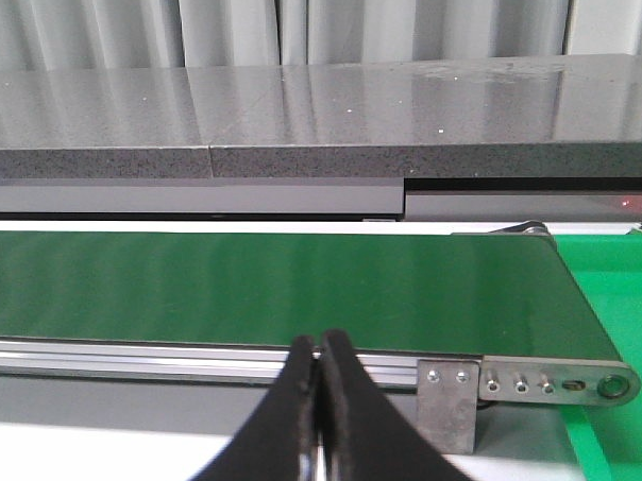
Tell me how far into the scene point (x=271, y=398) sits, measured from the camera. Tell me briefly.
The depth at point (x=271, y=398) is 8.6 cm.
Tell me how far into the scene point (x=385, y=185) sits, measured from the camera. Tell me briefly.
The depth at point (x=385, y=185) is 60.2 cm.
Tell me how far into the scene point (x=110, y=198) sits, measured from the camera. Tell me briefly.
The depth at point (x=110, y=198) is 65.1 cm.
